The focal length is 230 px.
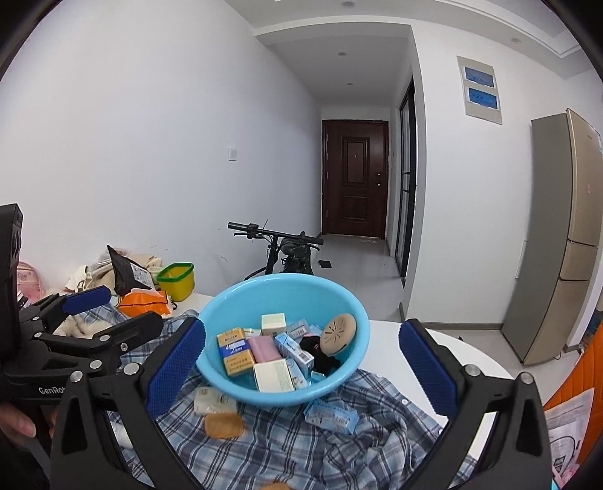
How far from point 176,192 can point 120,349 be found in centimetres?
106.3

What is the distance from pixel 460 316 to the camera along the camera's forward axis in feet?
4.905

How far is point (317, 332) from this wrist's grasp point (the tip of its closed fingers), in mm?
363

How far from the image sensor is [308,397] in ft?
0.840

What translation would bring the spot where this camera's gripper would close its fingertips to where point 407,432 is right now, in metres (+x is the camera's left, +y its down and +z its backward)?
(-0.160, 0.234, -0.114)

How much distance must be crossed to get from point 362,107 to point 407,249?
2560 mm

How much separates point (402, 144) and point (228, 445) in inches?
128.61

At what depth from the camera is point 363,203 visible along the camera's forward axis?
12.586 feet

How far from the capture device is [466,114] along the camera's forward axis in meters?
1.039

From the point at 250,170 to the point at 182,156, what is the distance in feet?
2.271

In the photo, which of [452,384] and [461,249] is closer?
[452,384]

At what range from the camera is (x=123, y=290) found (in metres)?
0.480

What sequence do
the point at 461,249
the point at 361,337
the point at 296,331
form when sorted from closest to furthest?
the point at 361,337, the point at 296,331, the point at 461,249

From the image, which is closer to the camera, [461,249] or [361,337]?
[361,337]

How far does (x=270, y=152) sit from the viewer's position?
1.893 m

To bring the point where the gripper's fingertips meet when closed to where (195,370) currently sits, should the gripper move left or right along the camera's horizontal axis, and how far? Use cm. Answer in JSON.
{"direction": "left", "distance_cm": 20.6}

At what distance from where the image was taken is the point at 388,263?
296.3 cm

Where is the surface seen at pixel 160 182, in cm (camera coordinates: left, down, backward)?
(62.1, -31.0, -86.1)

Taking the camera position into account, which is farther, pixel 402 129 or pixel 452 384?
pixel 402 129

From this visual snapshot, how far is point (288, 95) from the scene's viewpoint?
2.103 meters

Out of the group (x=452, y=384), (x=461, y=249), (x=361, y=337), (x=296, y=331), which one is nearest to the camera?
(x=452, y=384)

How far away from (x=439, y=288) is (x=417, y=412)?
149.0 cm

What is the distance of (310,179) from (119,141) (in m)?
2.789

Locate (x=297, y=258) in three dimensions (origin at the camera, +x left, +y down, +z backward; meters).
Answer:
(0.022, 0.042, -1.670)

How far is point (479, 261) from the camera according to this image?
1.321 m

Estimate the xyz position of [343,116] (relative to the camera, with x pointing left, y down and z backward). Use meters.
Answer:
(-0.735, -2.335, -3.441)

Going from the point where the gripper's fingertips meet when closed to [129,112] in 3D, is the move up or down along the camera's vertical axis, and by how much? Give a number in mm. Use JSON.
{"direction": "up", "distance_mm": 587}
